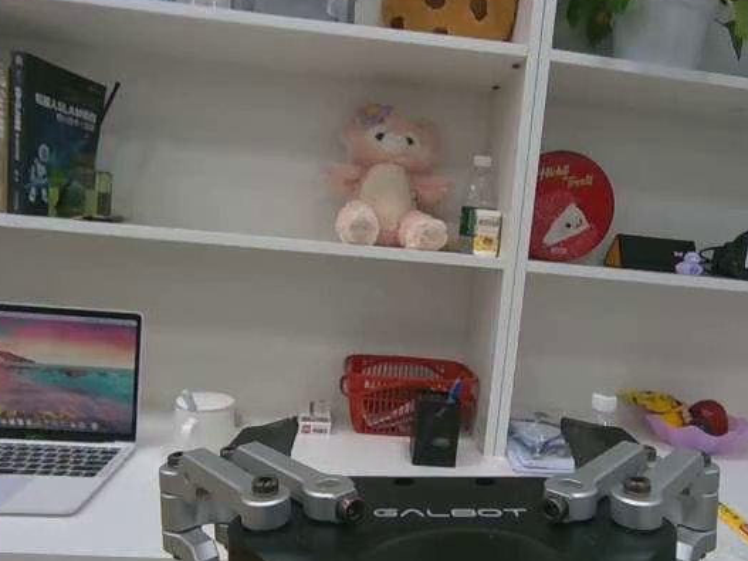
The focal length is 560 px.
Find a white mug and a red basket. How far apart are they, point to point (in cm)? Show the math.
White mug: at (203, 414), depth ≈ 80.3 cm
Red basket: at (379, 385), depth ≈ 100.2 cm
Difference in the image plane ≈ 24.7 cm
Depth difference = 100.2 - 80.3 = 19.9 cm
Total distance = √(difference in the image plane² + depth difference²) = √(24.7² + 19.9²) = 31.7 cm
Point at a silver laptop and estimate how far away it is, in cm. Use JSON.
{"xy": [46, 375], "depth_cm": 83.8}
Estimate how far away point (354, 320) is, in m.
1.172
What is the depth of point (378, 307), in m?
1.173
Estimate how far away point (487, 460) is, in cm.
95.6
